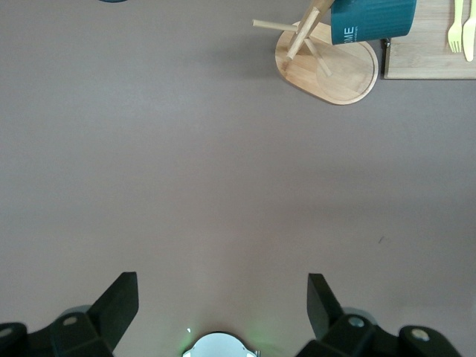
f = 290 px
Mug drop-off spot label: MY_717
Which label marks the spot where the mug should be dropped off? The mug should go to the spot labelled MY_717.
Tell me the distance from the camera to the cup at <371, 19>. 14.2 inches.
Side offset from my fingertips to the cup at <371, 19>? Right: 6.9 inches.
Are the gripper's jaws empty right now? Yes, they look empty.
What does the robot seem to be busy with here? It seems to be working at a table with a mug and a wooden rack, though the exact task isn't clear.
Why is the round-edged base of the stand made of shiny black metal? It isn't; it's light-coloured wood.
